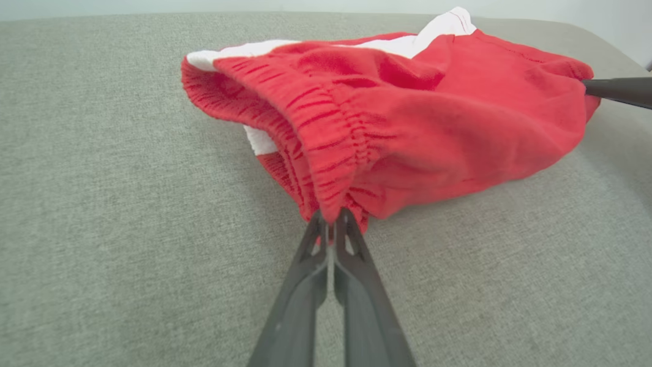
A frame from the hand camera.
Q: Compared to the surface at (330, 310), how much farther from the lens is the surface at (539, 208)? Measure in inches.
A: 2.0 in
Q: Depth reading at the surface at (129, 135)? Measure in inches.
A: 6.0 in
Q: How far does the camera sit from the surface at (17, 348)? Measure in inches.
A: 3.7 in
